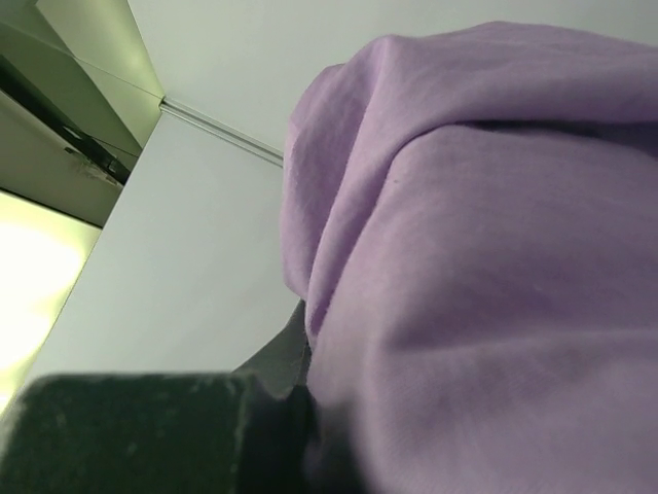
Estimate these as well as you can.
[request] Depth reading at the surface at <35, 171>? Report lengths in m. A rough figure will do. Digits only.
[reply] 2.45
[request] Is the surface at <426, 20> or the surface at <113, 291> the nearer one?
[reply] surface at <426, 20>
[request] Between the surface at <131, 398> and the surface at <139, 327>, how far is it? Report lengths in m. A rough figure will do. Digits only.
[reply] 0.98
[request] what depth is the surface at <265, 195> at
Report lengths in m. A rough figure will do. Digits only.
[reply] 0.98
